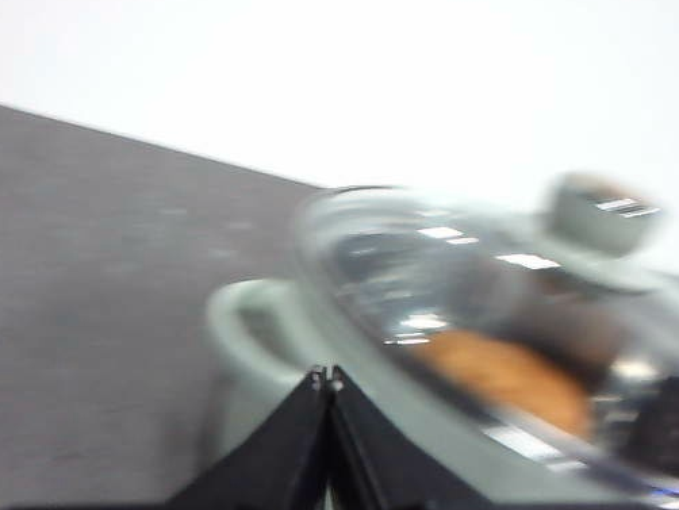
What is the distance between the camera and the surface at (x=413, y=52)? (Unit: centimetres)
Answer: Roughly 75.0 centimetres.
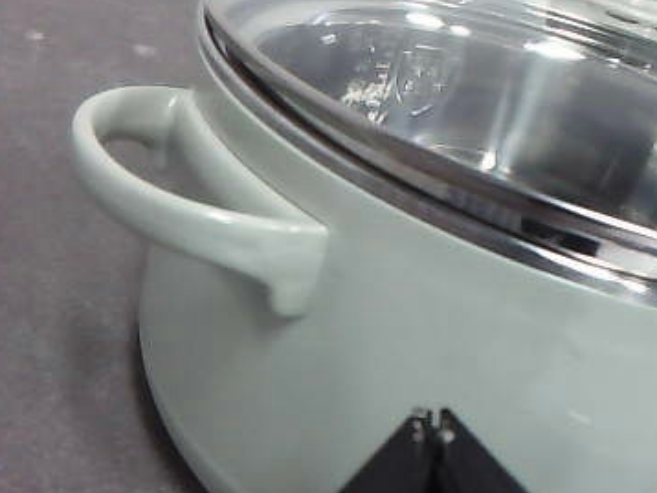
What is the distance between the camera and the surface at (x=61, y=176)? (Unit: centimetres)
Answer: Roughly 41.2 centimetres.
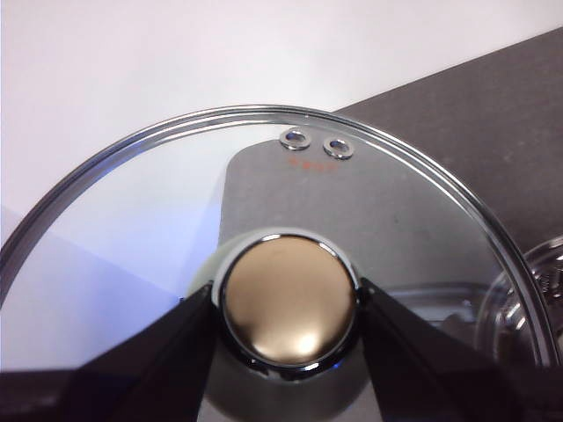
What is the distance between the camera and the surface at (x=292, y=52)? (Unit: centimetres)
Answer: Roughly 71.1 centimetres.
